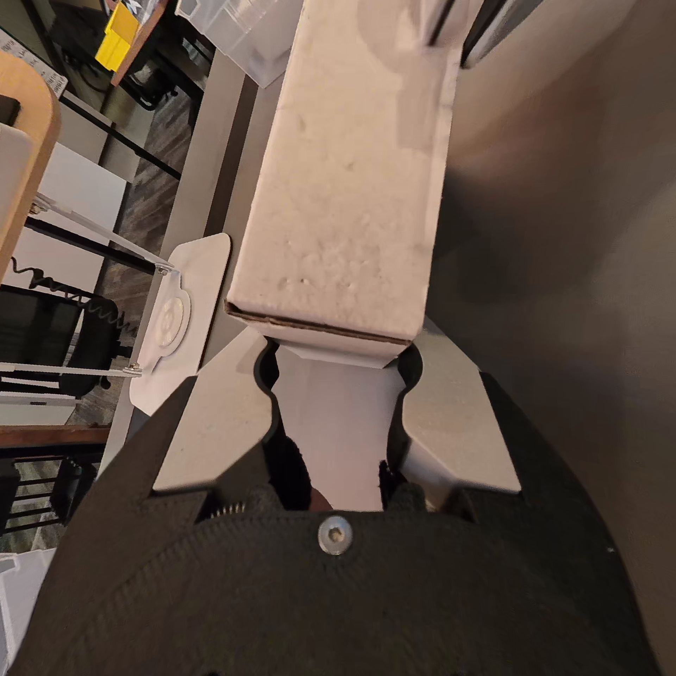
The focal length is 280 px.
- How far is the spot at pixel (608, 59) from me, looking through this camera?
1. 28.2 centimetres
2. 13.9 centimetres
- 2
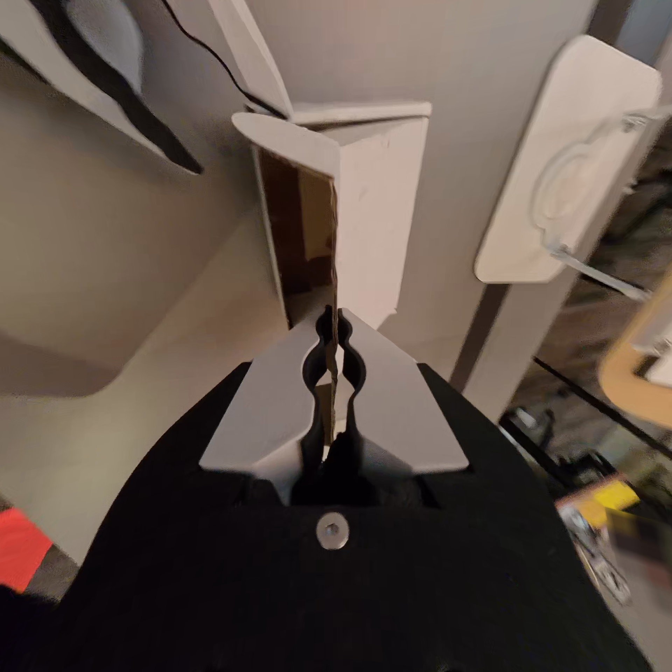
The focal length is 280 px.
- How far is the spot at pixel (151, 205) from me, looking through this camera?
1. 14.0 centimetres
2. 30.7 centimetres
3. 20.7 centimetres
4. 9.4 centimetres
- 3
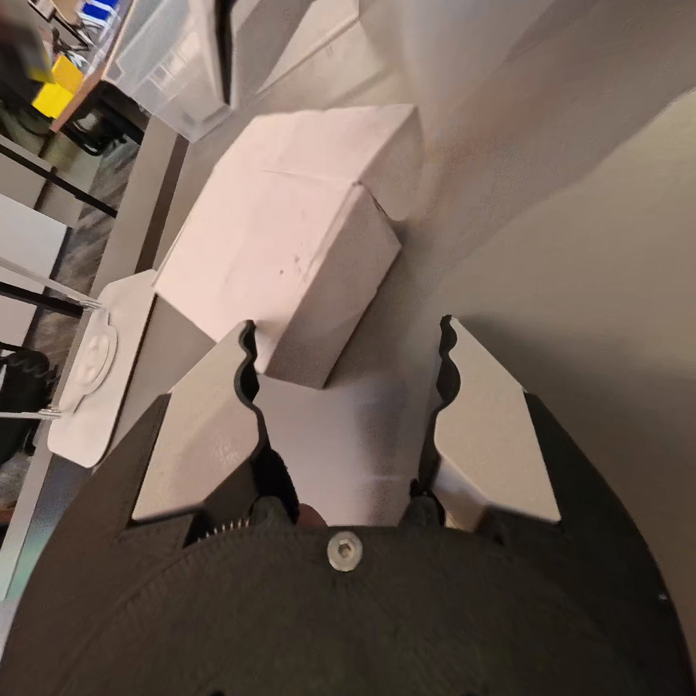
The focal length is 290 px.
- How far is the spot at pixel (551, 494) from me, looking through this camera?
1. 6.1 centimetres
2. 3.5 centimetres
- 1
